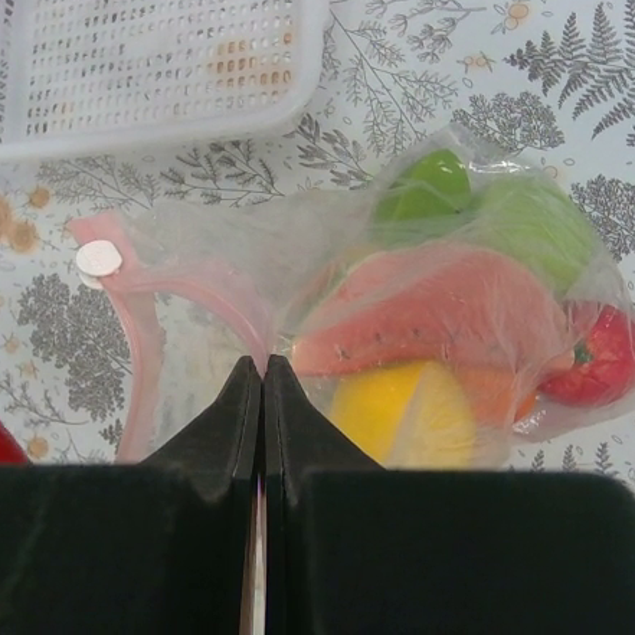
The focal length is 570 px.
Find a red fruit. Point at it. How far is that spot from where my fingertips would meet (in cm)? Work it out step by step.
Where the fingertips would meet: pixel (264, 368), depth ≈ 14.9 cm
Red fruit: pixel (609, 365), depth ≈ 29.9 cm
Ahead = object depth - fingertip depth = 29.9 - 14.9 = 15.0 cm
Right of the fingertips ≈ 18.2 cm
Down from the fingertips ≈ 1.8 cm
Straight-line distance = sqrt(ahead^2 + right^2 + down^2) = sqrt(15.0^2 + 18.2^2 + 1.8^2) = 23.7 cm
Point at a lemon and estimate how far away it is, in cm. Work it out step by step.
Pixel: (408, 415)
Edges: (331, 414), (473, 414)
Apparent size = 473 - 331 = 142 px
Physical size ≈ 7.1 cm
Depth = focal length * physical size / apparent size = 570 * 7.1 / 142 = 28.5 cm
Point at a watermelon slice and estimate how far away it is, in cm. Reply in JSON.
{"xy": [452, 303], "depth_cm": 28.6}
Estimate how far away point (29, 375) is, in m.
0.492
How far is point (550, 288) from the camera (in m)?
0.302
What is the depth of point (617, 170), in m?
0.369
